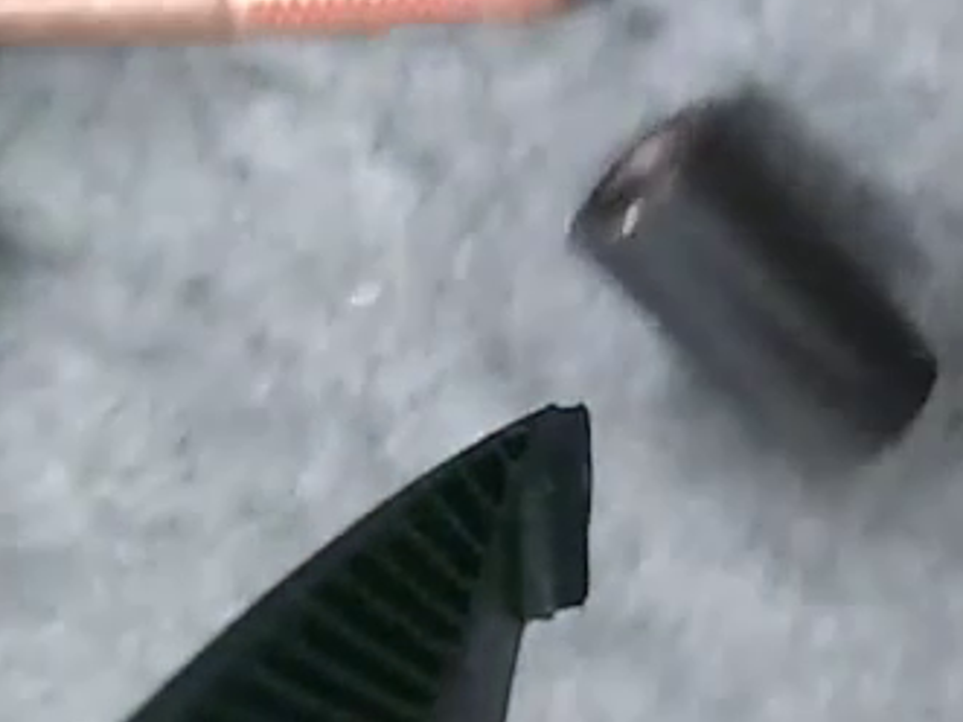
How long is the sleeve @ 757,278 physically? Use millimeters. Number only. 38
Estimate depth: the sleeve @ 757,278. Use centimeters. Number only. 12.0
